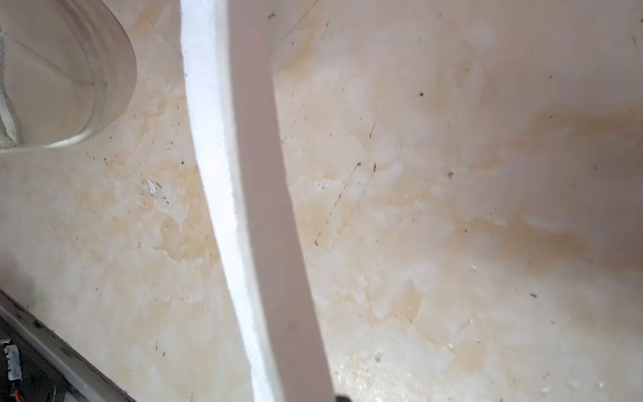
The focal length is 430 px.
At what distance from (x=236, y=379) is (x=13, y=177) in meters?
0.42

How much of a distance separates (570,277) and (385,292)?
87 mm

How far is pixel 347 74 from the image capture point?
0.26m

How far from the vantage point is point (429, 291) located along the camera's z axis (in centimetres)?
22.0

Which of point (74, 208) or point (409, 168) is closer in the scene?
point (409, 168)

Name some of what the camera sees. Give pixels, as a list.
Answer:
- insole (240, 147)

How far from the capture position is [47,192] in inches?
18.26

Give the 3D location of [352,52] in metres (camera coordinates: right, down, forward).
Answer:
(0.019, -0.084, 0.261)

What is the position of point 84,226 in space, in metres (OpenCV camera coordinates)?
(-0.230, 0.022, 0.412)

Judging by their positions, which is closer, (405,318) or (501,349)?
(501,349)

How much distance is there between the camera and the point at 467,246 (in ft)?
0.70

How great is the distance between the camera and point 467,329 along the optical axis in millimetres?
208

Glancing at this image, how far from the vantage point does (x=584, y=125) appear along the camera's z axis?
0.19 m

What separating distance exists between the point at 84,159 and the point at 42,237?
102 millimetres

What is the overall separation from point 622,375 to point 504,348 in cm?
4.4

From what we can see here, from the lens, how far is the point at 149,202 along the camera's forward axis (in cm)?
35.7

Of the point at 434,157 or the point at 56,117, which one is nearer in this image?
the point at 56,117

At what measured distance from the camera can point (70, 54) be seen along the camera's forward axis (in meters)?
0.19
